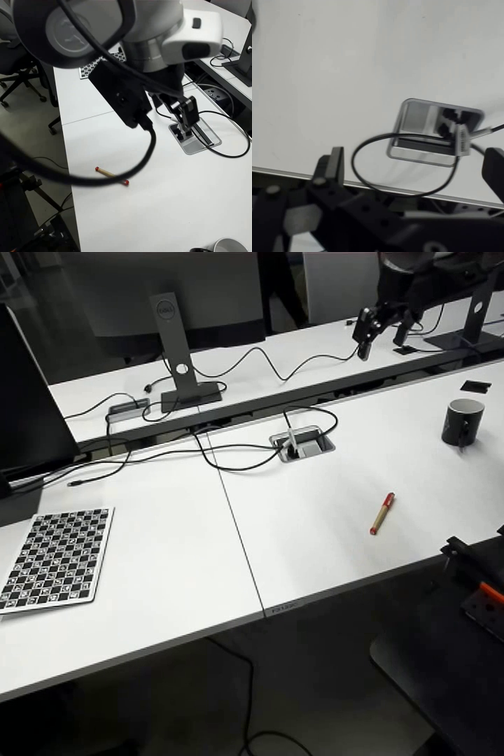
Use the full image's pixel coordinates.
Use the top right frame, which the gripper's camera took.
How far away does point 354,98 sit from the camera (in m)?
0.476

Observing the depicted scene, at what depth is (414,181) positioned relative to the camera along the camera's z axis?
605 mm

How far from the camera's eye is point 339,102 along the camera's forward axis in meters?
0.481

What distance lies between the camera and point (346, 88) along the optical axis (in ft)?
1.518

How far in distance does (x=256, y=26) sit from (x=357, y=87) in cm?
19.0

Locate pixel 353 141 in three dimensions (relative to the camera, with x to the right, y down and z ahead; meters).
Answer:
(-0.051, 0.031, 0.535)

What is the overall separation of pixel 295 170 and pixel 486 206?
1.551 feet

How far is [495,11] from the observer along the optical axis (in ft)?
1.264

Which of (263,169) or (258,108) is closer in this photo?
(258,108)

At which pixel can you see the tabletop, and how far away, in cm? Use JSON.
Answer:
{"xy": [315, 87], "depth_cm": 46.2}

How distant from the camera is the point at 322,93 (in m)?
0.470

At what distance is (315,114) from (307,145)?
0.281 ft

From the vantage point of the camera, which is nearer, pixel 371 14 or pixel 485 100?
pixel 371 14

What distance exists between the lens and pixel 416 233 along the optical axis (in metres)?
0.079

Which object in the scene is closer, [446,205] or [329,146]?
[329,146]

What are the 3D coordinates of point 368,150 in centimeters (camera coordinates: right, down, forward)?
(-2.0, 5.2, 55.0)

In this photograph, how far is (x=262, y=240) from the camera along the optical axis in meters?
0.081

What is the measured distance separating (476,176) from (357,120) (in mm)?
305
